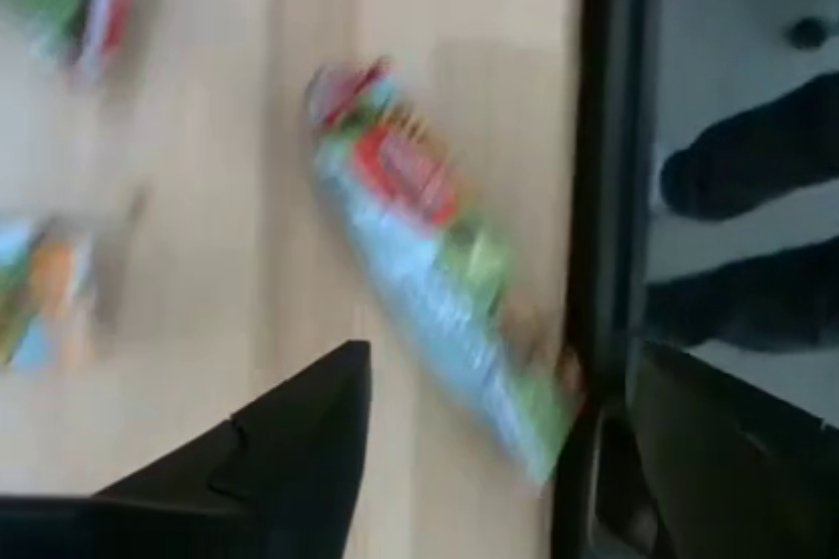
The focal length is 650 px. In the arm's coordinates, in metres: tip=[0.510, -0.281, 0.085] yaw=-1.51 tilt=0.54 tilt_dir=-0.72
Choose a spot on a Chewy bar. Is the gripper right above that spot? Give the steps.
Chewy bar: at (430, 247)
Going straight down, the gripper lands at: (345, 328)
Offset right in the image ≈ 0.018 m
Offset up in the image ≈ 0.023 m
Image right, in the arm's axes = (cos(yaw), sin(yaw)) = (cos(-1.51), sin(-1.51)) = (0.061, -0.998)
Image up, in the arm's axes = (-sin(yaw), cos(yaw)) = (0.998, 0.061)
Move = offset right × image right + offset up × image up = 0.018 × (0.061, -0.998) + 0.023 × (0.998, 0.061) = (0.024, -0.017) m
Goal = tip + move = (0.510, -0.281) + (0.024, -0.017) = (0.534, -0.298) m
Length of the move = √(0.024² + (-0.017)²) = 0.029 m
Lined up (within 0.02 m)? 0.029 ≥ 0.02, so no
